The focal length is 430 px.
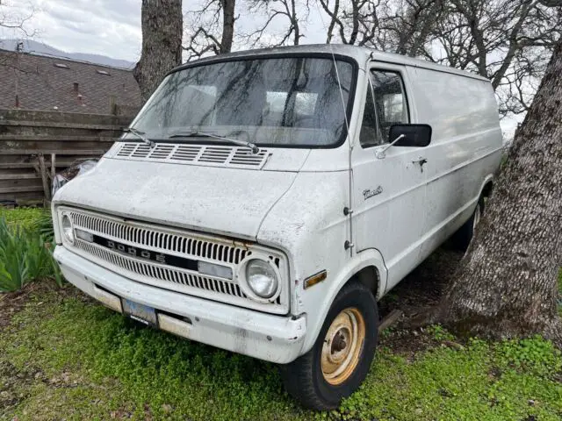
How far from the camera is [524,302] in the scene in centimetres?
336

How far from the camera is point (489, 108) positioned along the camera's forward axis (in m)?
5.79

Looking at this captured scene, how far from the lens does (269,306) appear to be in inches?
83.5

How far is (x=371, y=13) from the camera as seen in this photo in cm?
1941

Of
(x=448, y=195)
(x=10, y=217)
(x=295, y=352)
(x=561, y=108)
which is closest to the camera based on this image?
(x=295, y=352)

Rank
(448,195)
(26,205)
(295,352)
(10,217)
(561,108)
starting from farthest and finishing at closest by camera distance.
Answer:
(26,205)
(10,217)
(448,195)
(561,108)
(295,352)

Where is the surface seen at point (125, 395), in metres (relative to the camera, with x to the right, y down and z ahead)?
(-1.01, 1.20, 2.75)

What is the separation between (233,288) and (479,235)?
237cm

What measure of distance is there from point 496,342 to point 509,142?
11906 mm

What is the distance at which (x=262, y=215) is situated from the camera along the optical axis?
213 cm

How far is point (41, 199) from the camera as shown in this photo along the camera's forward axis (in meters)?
8.16

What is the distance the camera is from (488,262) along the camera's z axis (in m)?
3.45

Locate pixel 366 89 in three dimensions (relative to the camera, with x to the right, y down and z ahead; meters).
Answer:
(0.58, -0.82, 2.88)

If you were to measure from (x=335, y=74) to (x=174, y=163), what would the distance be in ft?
4.01

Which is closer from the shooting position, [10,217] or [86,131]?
[10,217]

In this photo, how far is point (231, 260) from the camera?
2.15m

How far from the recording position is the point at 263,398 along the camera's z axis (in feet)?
8.95

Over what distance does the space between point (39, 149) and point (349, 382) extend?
7.49 meters

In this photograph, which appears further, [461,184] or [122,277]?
[461,184]

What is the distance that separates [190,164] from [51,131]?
661cm

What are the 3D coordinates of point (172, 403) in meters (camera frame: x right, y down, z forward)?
(-0.69, 1.22, 2.69)

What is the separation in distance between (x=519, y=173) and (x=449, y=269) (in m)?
2.09
